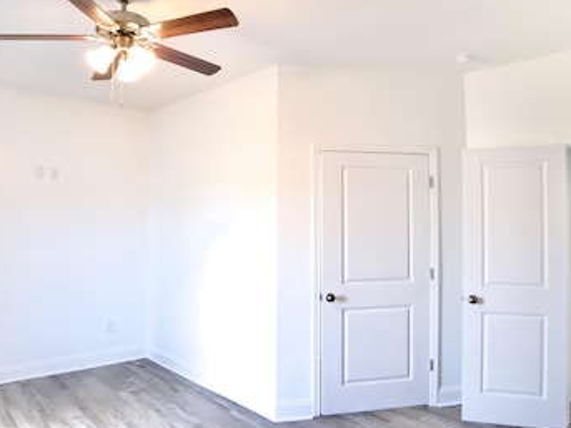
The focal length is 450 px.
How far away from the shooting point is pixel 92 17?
2.06 m

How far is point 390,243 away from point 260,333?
4.26 ft

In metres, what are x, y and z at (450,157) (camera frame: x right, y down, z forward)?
(1.40, -0.48, 3.86)

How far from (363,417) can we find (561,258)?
1.92 m

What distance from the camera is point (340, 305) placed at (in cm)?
366

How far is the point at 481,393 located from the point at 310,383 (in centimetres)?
132

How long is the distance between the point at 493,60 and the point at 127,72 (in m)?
2.74

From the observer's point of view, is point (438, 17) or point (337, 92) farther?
point (337, 92)

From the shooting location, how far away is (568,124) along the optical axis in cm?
338

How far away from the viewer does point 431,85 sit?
151 inches

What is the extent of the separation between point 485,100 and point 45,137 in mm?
4136

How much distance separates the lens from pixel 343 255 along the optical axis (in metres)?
3.67

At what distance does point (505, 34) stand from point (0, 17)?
3.17 metres

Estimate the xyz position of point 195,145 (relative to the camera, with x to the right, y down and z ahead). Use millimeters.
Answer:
(-899, -681, 4510)

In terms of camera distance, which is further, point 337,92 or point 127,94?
point 127,94

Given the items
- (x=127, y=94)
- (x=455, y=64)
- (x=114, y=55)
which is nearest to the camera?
(x=114, y=55)

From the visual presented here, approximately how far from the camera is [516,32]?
9.70 feet

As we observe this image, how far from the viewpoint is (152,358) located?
16.6 feet

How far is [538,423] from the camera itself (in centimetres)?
340

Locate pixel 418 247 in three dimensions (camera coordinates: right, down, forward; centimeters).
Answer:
(110, 28, 378)

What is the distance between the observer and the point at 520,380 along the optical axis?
3.47 metres

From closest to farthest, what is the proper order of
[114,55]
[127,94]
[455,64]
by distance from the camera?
[114,55] < [455,64] < [127,94]

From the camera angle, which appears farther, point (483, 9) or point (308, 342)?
point (308, 342)
